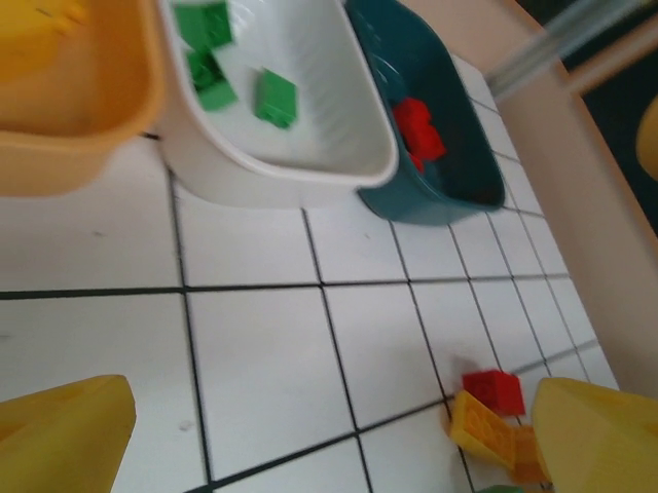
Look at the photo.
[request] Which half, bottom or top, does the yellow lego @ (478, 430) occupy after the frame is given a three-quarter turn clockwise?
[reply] top
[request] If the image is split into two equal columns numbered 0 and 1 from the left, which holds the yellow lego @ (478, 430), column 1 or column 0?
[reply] column 1
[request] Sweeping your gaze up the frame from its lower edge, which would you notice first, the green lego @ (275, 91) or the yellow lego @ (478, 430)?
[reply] the yellow lego
